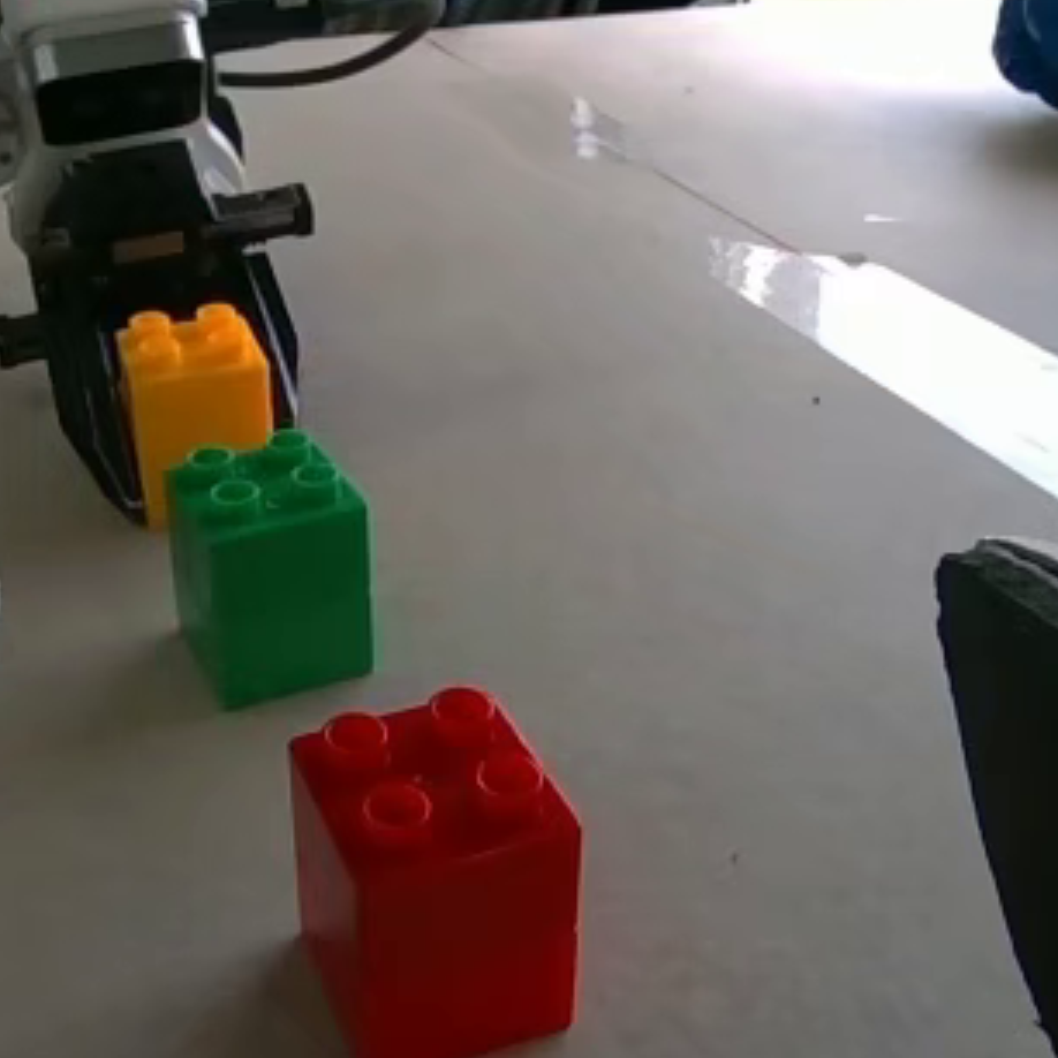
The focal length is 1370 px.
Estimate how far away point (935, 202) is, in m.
0.50
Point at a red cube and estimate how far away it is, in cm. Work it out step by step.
Pixel: (440, 876)
Edge pixels: (388, 714), (493, 1051)
Size in the image = √((493 - 388)² + (1051 - 714)²) = 353 px
Physical size ≈ 4.7 cm
Depth = focal length · physical size / size in the image = 1370 · 4.7 / 353 = 18.2 cm
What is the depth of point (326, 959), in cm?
19.1
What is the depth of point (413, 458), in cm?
33.8
